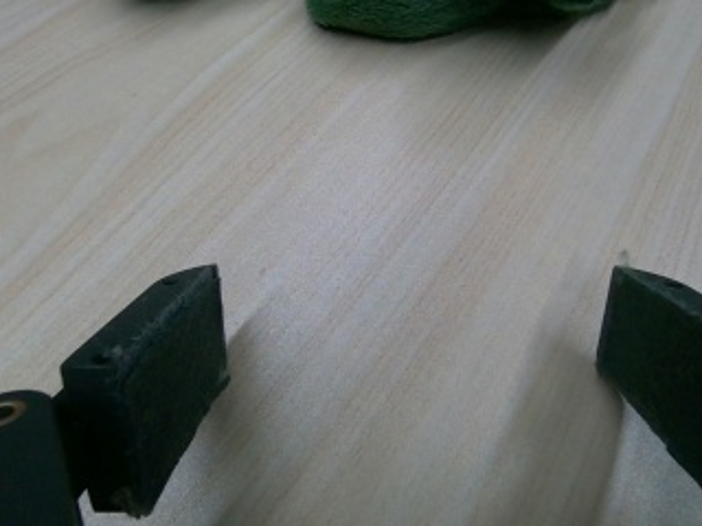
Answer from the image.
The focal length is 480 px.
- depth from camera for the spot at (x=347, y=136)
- 0.134 m
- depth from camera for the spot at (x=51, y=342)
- 0.109 m
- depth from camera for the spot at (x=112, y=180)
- 0.129 m
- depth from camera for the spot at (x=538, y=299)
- 0.109 m
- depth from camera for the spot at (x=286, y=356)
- 0.105 m
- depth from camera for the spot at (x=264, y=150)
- 0.133 m
